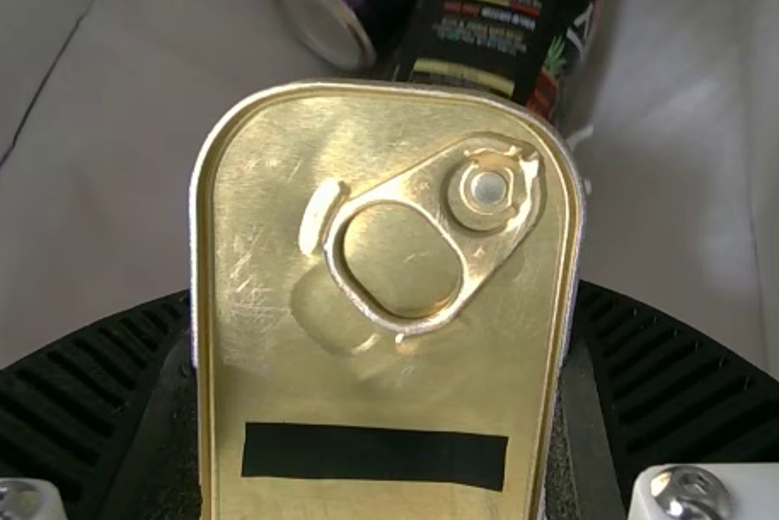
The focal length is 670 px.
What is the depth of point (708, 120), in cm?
27.8
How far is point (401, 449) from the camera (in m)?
0.099
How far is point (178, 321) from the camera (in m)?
0.105
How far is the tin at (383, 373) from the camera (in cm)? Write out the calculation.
Physical size ≈ 5.2 cm
Endpoints: (198, 373), (558, 373)
Apparent size = 558 - 198 = 360 px
Distance from the camera = focal length * physical size / apparent size = 670 * 5.2 / 360 = 9.7 cm
